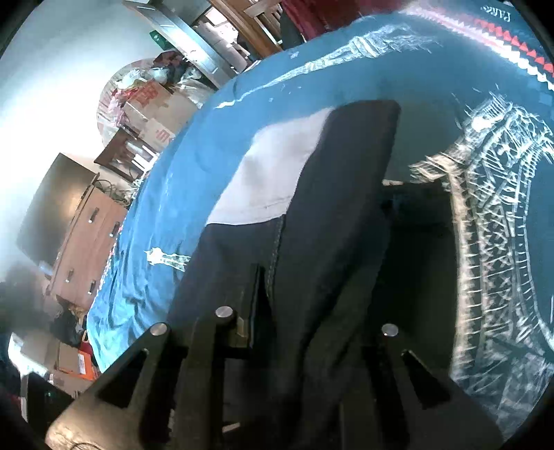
spatial distance the spot at pixel <139, 122> to the spot at pixel <118, 76> (feet): 2.3
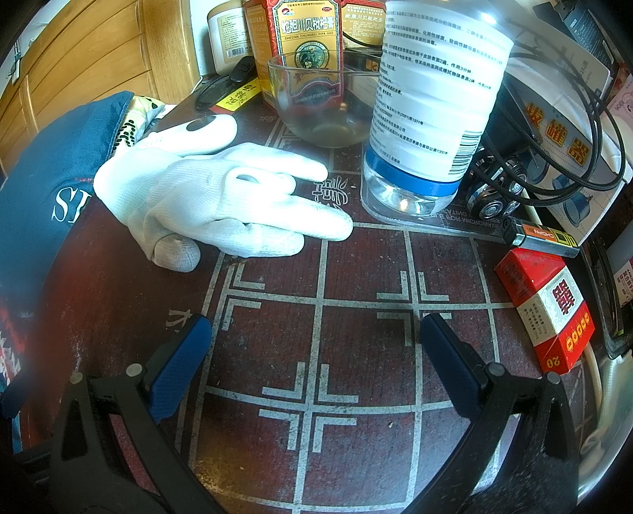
spatial distance the spot at pixel <262, 403> to the spot at pixel <220, 236> (feet): 0.3
